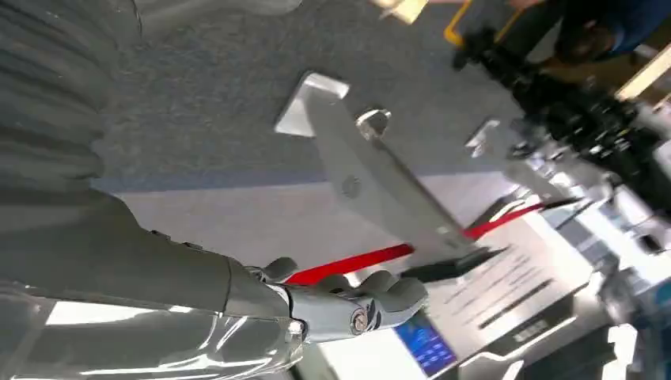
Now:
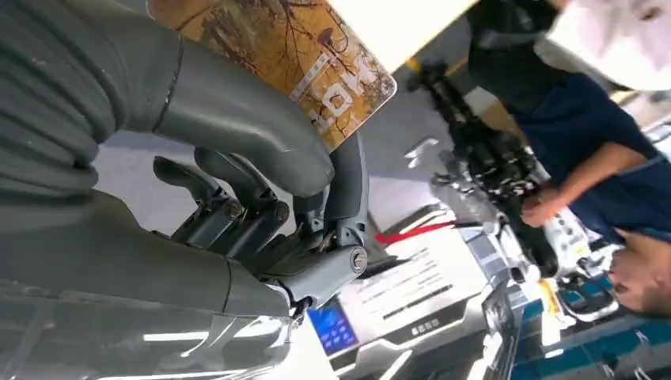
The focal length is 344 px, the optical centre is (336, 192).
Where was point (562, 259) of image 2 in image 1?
out of view
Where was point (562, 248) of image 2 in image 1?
out of view
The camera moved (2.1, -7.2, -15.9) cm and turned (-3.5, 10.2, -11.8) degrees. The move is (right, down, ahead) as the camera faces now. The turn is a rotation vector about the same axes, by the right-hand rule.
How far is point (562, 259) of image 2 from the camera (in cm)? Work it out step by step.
Match in image 1: out of view, so can't triangulate
Depth by eye ~ 171.4 cm
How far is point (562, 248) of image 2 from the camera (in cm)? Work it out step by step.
Match in image 1: out of view, so can't triangulate
Depth by eye ~ 171.7 cm
